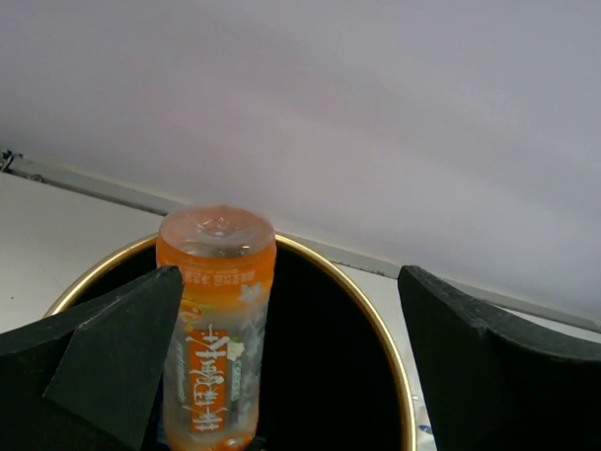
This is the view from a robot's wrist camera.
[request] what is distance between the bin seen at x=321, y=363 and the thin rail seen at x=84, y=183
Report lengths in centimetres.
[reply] 41.1 centimetres
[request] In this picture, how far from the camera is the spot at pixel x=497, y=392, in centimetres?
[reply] 7.4 centimetres
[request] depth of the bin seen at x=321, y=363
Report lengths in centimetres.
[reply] 29.9 centimetres
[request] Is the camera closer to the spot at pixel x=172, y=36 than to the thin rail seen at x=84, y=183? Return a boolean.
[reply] true
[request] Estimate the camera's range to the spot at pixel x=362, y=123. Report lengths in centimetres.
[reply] 44.1 centimetres
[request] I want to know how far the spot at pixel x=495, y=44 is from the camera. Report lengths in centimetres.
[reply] 36.0 centimetres
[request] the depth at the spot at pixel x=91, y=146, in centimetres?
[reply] 49.1 centimetres
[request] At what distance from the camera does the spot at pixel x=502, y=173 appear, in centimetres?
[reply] 48.8 centimetres
